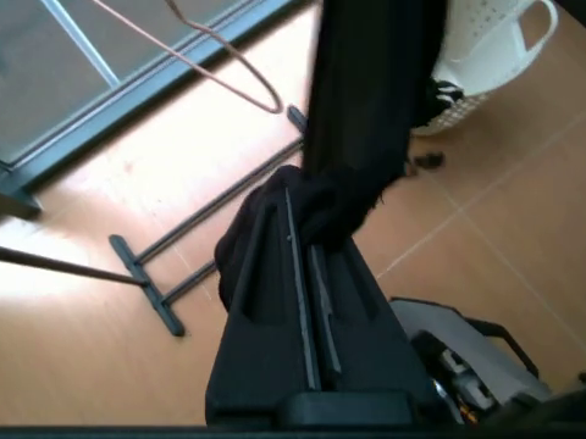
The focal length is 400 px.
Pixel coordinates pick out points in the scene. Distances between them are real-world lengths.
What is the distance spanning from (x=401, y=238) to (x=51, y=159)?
3.849 feet

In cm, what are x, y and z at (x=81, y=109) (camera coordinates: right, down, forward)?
(-71.7, -37.5, 129.7)

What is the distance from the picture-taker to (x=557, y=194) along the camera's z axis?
1.304 meters

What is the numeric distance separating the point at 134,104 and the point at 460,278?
47.22 inches

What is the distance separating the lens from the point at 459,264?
1.258m

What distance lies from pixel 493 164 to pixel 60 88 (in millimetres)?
1387

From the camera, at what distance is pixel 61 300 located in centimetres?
123.3

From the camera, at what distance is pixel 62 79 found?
1.155m

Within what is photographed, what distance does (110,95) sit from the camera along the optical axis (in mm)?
1321

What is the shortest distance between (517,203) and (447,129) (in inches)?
12.51

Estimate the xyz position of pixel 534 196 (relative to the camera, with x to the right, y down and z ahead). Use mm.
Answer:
(758, -72, 1301)

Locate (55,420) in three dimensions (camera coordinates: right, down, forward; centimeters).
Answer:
(-72.3, 61.3, 115.7)

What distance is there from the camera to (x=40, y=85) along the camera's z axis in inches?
44.09

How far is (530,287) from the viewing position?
124.5 cm

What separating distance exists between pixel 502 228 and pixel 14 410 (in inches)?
63.53

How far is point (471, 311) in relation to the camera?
123.0 cm

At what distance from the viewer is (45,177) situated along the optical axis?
4.257ft

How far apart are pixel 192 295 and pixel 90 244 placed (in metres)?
0.384
